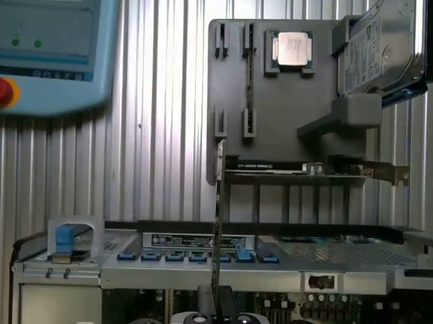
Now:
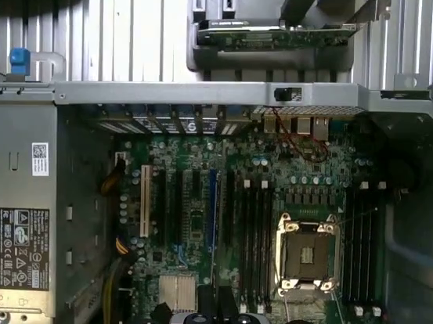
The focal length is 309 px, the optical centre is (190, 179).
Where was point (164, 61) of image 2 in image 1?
[185, 175]
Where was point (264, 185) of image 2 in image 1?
[283, 305]
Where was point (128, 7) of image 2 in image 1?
[150, 122]
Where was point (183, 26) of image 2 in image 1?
[204, 141]
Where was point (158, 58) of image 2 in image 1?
[179, 172]
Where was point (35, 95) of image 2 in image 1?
[81, 280]
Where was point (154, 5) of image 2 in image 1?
[176, 121]
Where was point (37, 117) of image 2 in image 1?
[83, 297]
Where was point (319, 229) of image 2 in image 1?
out of view
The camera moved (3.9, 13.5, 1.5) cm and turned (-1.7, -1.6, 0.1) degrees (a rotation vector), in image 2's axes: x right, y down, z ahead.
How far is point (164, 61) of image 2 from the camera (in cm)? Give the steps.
In image 1: (185, 175)
Lens distortion: small
With the camera's turn undone = (185, 175) rotated by (1.7, 1.6, -0.1) degrees = (194, 166)
Disparity in y = 166 - 61 = 105 px
Pixels from centre = 166 - 179 = -13 px
Depth = (focal length * move down - pixels from centre * move ahead) / disparity = (309 * 13.5 - (-13) * 1.5) / 105 = (4171.5 - (-19.5)) / 105 = 4191 / 105 = 39.9 cm
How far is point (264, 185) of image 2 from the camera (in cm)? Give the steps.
In image 1: (283, 305)
Lens distortion: small
With the camera's turn undone = (283, 305) rotated by (1.7, 1.6, -0.1) degrees = (292, 295)
Disparity in y = 295 - 185 = 110 px
Pixels from centre = 295 - 179 = 116 px
Depth = (focal length * move down - pixels from centre * move ahead) / disparity = (309 * 13.5 - 116 * 1.5) / 110 = (4171.5 - 174) / 110 = 3997.5 / 110 = 36.3 cm
